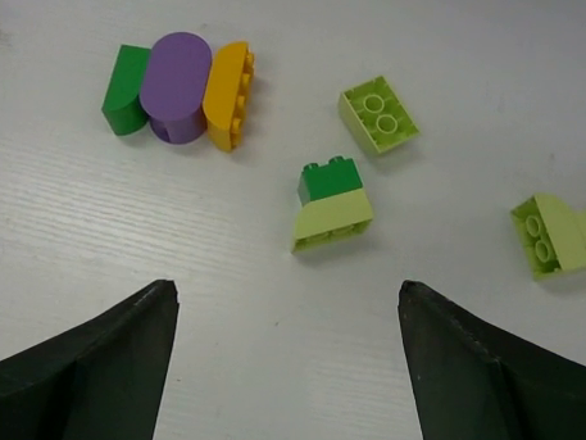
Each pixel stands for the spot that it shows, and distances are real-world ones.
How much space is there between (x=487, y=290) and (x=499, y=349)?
0.231 meters

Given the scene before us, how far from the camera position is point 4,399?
0.206 ft

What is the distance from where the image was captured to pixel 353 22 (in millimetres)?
361

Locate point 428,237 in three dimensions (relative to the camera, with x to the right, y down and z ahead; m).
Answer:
(0.084, 0.011, 0.313)

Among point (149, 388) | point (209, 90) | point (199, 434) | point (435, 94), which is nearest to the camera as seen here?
point (149, 388)

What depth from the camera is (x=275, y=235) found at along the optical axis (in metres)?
0.307

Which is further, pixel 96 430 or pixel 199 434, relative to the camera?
pixel 199 434

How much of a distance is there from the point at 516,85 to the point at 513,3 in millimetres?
72

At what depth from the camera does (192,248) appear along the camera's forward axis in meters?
0.302

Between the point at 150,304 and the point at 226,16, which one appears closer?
the point at 150,304

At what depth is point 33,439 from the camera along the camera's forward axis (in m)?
0.068

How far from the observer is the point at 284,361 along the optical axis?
285 mm

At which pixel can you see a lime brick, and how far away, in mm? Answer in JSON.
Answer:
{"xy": [378, 116], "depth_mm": 318}

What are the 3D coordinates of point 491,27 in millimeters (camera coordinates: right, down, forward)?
(145, -140, 368)

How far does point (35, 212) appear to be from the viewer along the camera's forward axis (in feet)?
0.990

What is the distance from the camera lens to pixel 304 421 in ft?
0.904

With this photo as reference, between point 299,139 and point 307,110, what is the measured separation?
22 millimetres

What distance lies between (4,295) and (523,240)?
31.1 centimetres
